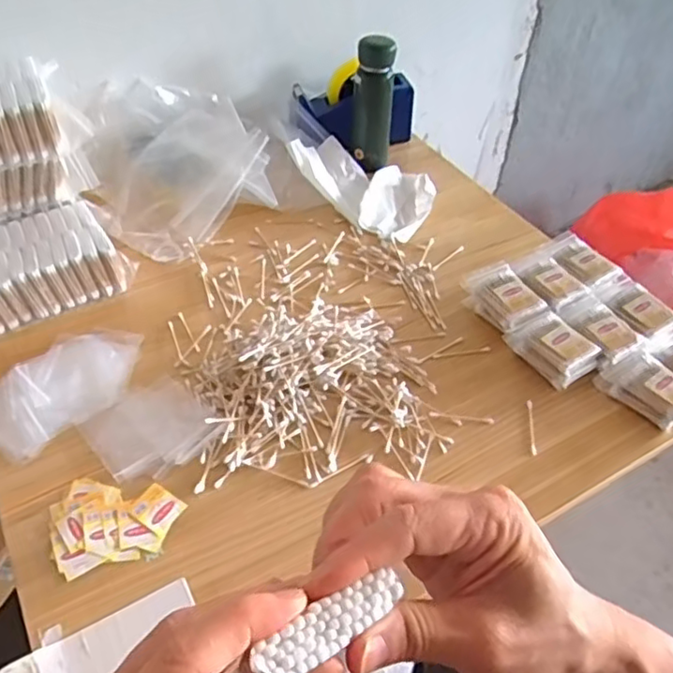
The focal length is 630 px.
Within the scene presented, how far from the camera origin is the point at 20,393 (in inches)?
28.27

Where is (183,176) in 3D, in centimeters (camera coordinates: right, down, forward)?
(-23.5, -24.5, 96.2)

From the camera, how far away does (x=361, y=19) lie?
1047mm

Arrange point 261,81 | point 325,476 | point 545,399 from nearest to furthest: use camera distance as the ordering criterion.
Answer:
point 325,476, point 545,399, point 261,81

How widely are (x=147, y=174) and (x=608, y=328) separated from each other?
69.5 cm

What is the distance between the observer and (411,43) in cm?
112.3

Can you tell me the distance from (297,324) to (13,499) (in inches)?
13.96

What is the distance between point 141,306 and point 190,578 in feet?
1.26

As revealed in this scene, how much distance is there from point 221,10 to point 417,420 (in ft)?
2.23

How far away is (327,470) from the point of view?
66.6cm

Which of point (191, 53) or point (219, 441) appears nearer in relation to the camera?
point (219, 441)

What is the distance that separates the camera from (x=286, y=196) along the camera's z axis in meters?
0.98

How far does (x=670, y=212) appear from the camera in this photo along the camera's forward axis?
1363mm

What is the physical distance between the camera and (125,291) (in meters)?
0.85

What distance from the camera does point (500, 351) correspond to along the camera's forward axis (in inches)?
30.85

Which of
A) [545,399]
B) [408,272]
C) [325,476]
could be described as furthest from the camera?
[408,272]

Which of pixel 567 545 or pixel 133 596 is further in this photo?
pixel 567 545

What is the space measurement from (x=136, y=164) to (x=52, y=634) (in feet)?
2.21

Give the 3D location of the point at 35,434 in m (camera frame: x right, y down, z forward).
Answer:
(-0.332, 0.108, 0.691)

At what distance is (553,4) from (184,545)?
3.798 feet

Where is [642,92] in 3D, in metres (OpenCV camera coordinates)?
(0.714, -0.569, 1.463)

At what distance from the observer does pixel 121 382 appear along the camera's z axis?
0.74 metres

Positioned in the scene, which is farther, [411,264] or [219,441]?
[411,264]
